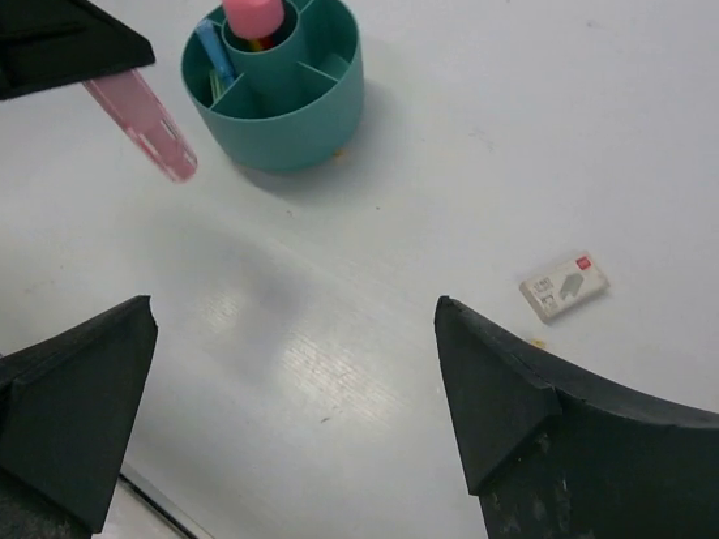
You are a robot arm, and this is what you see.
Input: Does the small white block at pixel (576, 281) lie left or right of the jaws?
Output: Right
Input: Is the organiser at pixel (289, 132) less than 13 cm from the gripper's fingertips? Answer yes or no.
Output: No
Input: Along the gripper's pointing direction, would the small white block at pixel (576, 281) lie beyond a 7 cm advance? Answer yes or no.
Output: Yes
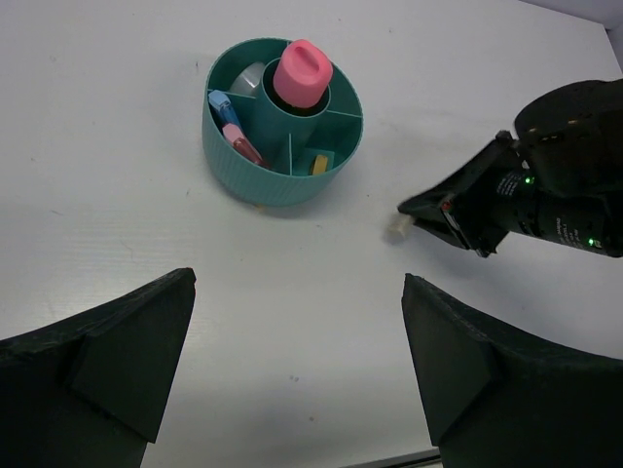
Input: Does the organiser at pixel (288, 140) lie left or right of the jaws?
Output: Left
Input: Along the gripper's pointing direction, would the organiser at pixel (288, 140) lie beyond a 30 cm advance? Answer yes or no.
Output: No
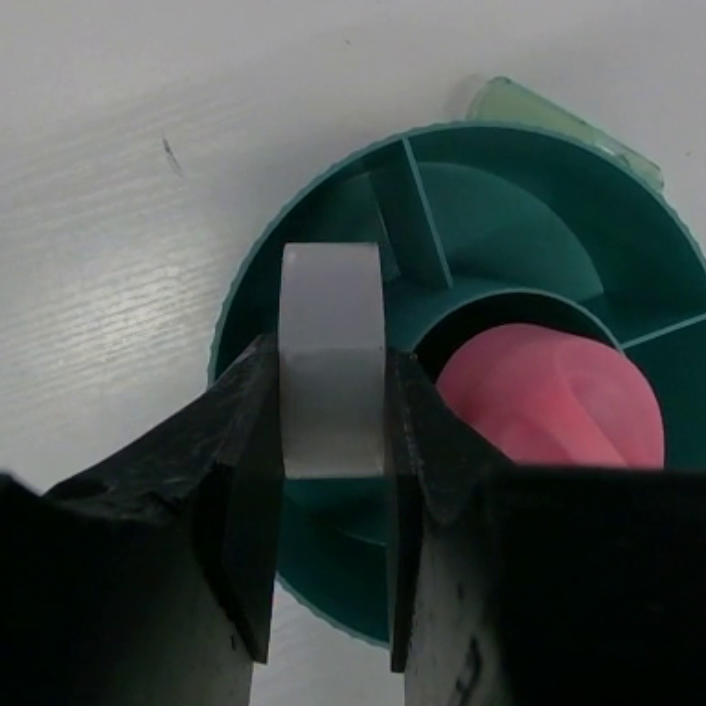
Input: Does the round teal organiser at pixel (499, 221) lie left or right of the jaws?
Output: Right
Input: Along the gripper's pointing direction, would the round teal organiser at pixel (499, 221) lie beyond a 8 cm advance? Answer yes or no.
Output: Yes
